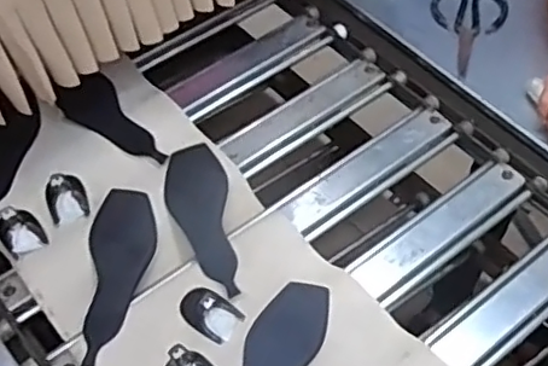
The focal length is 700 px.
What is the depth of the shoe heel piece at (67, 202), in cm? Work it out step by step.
Edge pixels: (61, 173), (61, 225)
True size: about 6.6 cm
Size in the image = 225 - 173 = 52 px
Distance = focal length * true size / size in the image = 700 * 6.6 / 52 = 88.8 cm
